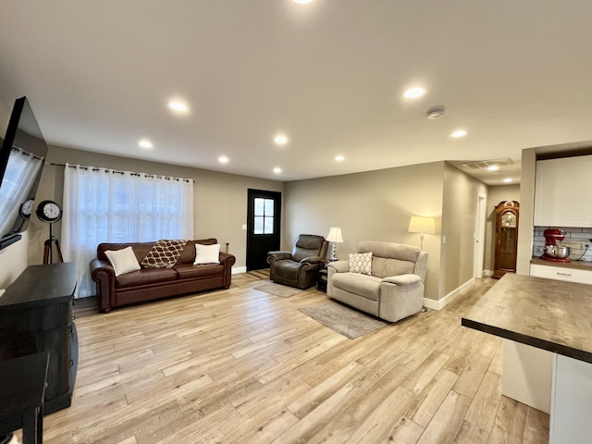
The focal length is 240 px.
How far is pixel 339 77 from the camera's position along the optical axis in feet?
5.34

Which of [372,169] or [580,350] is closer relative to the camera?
[580,350]

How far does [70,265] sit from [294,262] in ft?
11.7

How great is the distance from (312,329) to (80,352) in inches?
95.1

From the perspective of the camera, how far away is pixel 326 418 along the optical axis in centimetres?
169

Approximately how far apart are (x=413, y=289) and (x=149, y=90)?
3.76 meters

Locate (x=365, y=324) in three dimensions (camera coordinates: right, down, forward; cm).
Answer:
(92, 135, 321)

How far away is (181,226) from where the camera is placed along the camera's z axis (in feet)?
16.0

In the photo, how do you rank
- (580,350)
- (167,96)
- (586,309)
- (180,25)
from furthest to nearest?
(167,96)
(586,309)
(180,25)
(580,350)

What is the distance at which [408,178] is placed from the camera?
13.7 ft

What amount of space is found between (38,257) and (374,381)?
4824mm

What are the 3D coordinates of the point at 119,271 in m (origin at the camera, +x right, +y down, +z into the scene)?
(-2.58, 0.72, 3.56)

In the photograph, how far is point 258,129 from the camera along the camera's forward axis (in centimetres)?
267

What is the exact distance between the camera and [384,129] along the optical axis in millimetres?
2557

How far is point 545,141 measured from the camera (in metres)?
2.77

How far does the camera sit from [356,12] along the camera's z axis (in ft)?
3.64

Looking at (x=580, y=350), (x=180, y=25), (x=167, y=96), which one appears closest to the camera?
(x=580, y=350)

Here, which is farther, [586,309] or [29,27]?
[586,309]

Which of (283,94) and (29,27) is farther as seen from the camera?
(283,94)

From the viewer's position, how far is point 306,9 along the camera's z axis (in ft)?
3.61

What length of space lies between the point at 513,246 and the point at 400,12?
654cm

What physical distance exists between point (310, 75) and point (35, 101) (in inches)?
94.1

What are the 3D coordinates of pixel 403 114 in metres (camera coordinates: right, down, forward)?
(0.96, -0.96, 2.16)
